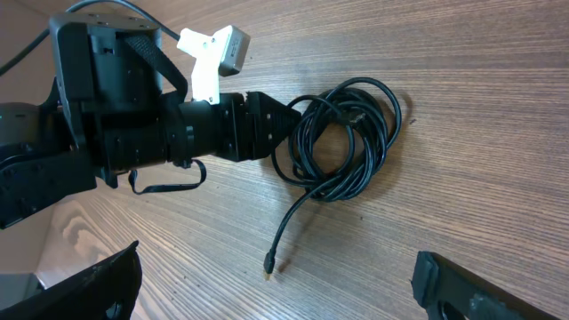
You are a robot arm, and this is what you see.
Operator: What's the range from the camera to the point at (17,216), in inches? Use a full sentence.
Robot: Along the camera's viewing axis, the point at (17,216) is 7.7 inches out.
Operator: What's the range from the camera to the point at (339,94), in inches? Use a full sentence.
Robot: Along the camera's viewing axis, the point at (339,94) is 11.8 inches out.
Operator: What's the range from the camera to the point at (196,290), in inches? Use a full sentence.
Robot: Along the camera's viewing axis, the point at (196,290) is 16.1 inches out.
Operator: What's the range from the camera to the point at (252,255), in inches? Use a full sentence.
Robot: Along the camera's viewing axis, the point at (252,255) is 14.3 inches out.
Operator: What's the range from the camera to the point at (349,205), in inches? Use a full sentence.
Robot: Along the camera's viewing axis, the point at (349,205) is 11.9 inches out.
